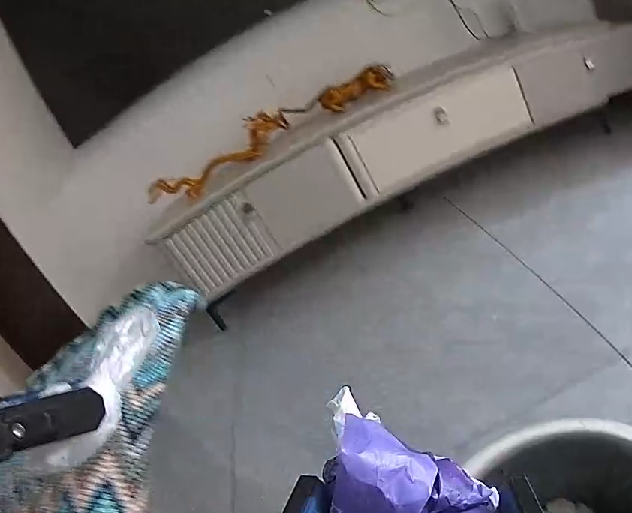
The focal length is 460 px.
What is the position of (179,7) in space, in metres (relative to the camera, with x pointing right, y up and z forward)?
(-0.485, 0.851, 1.341)

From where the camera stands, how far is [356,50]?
1.500 m

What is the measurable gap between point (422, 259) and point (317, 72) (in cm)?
76.3

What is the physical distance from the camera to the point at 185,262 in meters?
1.427

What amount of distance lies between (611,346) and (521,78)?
0.971 m

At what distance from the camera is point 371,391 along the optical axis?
35.65 inches

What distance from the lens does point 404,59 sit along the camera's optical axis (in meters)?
1.530

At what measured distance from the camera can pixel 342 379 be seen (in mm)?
982

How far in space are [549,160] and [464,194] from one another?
12.47 inches

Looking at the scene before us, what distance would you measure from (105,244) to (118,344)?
132.8 centimetres

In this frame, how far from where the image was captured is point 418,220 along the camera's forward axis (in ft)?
4.763

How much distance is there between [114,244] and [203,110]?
1.940 feet

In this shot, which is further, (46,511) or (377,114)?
(377,114)

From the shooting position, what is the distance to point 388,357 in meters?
0.969

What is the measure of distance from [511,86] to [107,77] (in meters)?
1.301

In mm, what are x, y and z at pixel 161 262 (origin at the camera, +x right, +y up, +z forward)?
(-592, 3, 1715)

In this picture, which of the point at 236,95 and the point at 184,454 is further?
the point at 236,95

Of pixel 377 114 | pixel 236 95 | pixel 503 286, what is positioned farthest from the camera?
pixel 236 95

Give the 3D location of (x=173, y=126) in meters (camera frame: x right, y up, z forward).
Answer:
(-0.504, 0.468, 1.521)

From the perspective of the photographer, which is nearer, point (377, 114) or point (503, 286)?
point (503, 286)

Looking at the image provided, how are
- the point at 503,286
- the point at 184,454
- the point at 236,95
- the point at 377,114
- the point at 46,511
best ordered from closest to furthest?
the point at 46,511 → the point at 503,286 → the point at 184,454 → the point at 377,114 → the point at 236,95

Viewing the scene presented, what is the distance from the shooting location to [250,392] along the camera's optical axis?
1132mm

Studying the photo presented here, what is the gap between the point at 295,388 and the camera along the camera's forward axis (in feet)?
3.443
